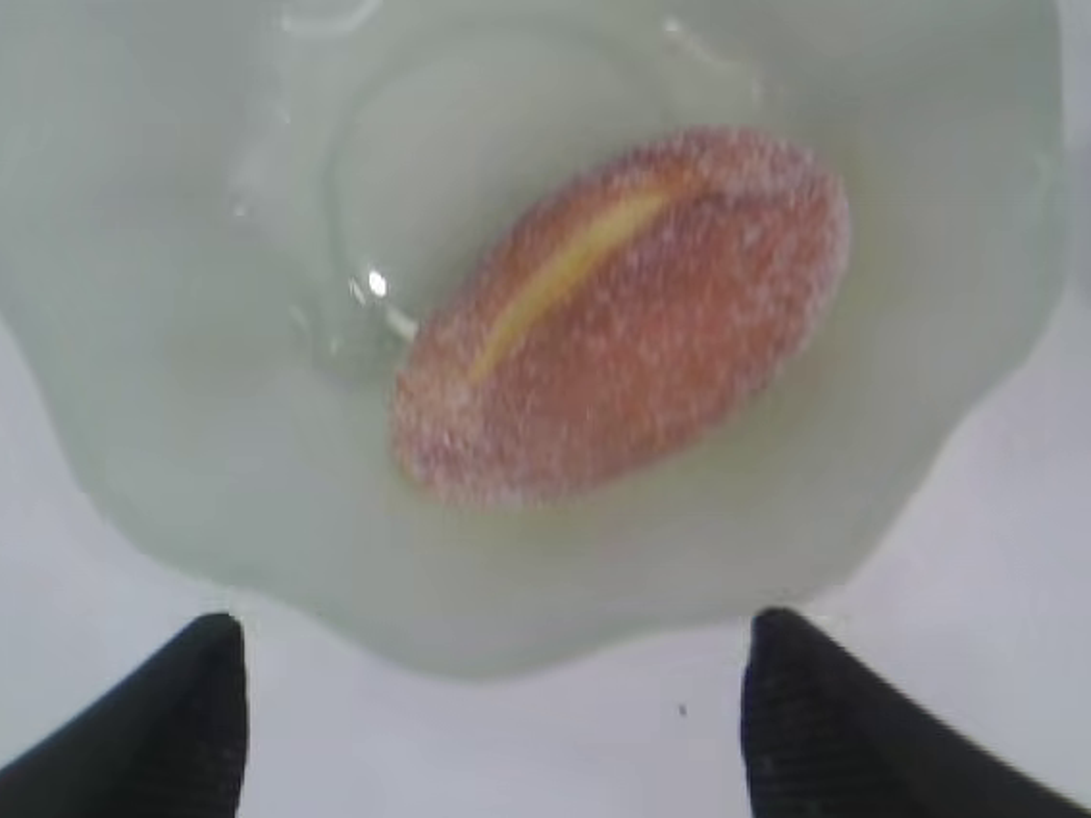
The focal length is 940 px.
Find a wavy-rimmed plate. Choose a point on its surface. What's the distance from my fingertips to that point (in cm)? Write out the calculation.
Where the fingertips would meet: pixel (494, 681), depth ≈ 12.0 cm
Wavy-rimmed plate: pixel (149, 385), depth ≈ 24.2 cm
Forward = object depth - fingertip depth = 24.2 - 12.0 = 12.2 cm
Right of the fingertips ≈ -8.6 cm
Down from the fingertips ≈ -4.3 cm
Distance = √(forward² + right² + down²) = √(12.2² + (-8.6)² + (-4.3)²) = 15.5 cm
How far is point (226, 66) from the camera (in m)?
0.22
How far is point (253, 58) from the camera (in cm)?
22.5
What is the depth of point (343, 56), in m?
0.23
